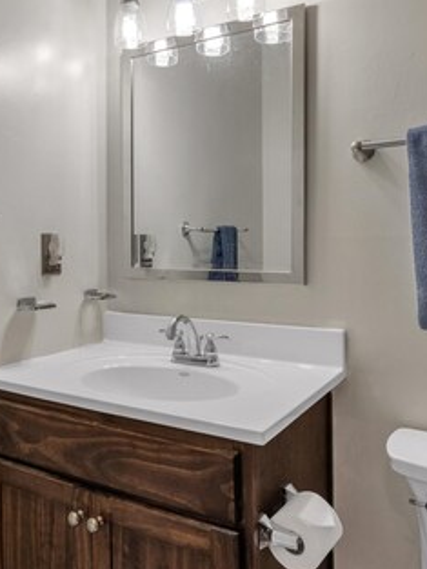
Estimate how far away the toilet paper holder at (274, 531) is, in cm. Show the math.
Opposite edges: (289, 483), (294, 554)
Actual span ~ 13.3 cm
Span in pixels = sqrt((294 - 289)**2 + (554 - 483)**2) = 71 px
Focal length ~ 550 px
Depth = focal length * actual span / span in pixels = 550 * 13.3 / 71 = 103.0 cm
